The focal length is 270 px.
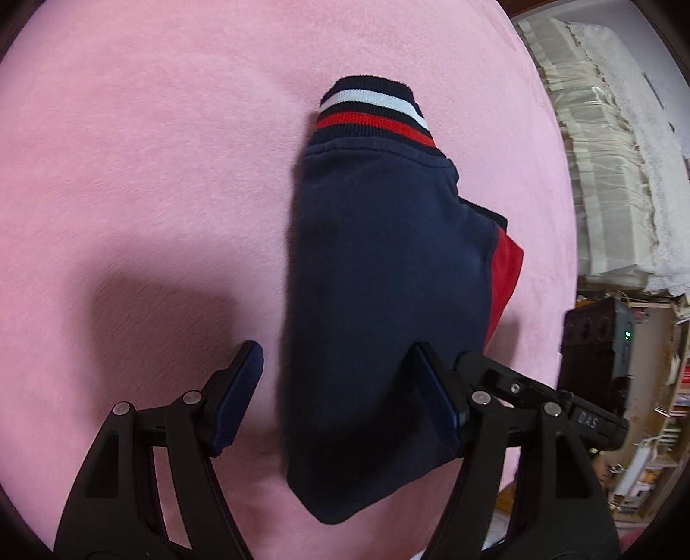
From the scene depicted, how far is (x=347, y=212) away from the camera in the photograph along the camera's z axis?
0.361ft

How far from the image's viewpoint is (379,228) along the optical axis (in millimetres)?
112

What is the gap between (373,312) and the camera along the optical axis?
4.51 inches

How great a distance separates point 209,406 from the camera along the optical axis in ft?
0.237

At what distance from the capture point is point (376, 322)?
0.115 metres

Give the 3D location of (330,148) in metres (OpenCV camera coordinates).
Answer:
(-0.004, -0.058, 0.112)

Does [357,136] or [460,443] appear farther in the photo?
[357,136]

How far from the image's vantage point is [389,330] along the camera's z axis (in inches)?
4.59

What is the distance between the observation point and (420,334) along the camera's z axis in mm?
123

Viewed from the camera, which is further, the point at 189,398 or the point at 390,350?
the point at 390,350

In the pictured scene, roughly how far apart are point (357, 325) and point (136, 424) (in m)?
0.098

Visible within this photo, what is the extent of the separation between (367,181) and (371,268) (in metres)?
0.038

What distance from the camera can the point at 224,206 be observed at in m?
0.112

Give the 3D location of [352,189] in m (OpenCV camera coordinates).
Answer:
(0.006, -0.037, 0.110)

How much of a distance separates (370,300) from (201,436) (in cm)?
8.5

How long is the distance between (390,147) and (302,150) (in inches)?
1.97

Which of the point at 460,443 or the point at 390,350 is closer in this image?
the point at 460,443
